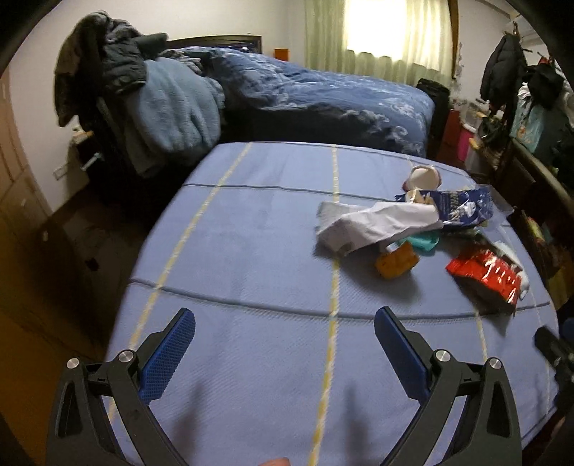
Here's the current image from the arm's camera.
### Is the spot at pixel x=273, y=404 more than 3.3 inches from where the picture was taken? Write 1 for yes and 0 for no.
1

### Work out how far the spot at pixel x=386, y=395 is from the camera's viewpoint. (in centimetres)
11.7 centimetres.

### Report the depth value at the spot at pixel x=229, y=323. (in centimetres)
15.8 centimetres.

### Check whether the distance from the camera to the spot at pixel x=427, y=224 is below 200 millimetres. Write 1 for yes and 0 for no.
1

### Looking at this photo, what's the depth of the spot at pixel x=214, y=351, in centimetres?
14.3 centimetres.

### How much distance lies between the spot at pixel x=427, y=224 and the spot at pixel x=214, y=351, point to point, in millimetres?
195 millimetres.

